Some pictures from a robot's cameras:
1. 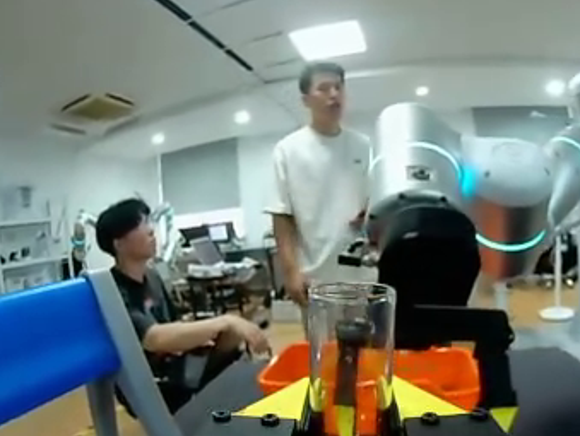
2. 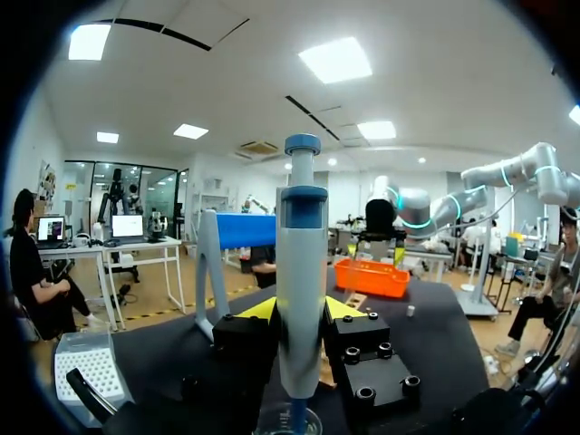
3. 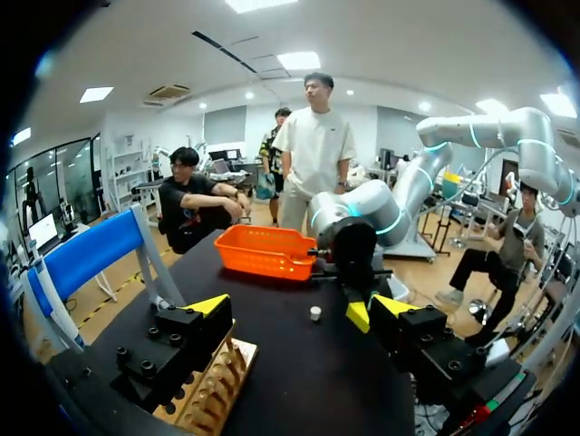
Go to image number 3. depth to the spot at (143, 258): 1.0 feet
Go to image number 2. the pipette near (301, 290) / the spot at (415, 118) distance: 10.7 feet
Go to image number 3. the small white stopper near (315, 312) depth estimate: 1.3 feet
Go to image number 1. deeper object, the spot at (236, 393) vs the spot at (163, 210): the spot at (163, 210)
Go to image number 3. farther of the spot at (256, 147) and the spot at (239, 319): the spot at (256, 147)
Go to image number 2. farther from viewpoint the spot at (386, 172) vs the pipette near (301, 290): the spot at (386, 172)
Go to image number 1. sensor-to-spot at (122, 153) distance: 17.7 feet
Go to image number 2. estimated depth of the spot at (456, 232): 12.4 feet
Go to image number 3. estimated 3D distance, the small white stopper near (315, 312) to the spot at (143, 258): 1.3 feet
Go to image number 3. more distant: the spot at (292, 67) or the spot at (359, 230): the spot at (292, 67)
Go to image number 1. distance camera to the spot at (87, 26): 6.9 feet
